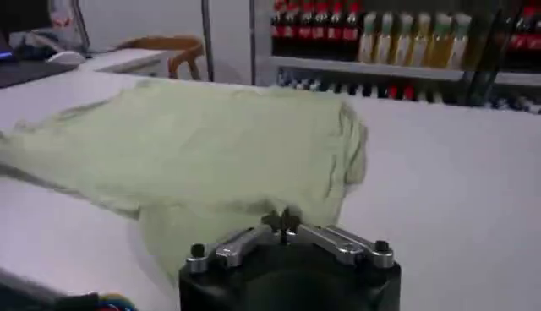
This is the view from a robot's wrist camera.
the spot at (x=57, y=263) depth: 25.1 centimeters.
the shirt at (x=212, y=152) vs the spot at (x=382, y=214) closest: The spot at (x=382, y=214).
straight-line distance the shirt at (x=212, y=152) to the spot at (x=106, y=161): 15.3 centimeters.
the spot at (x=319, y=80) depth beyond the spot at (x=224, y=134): 101.9 centimeters.
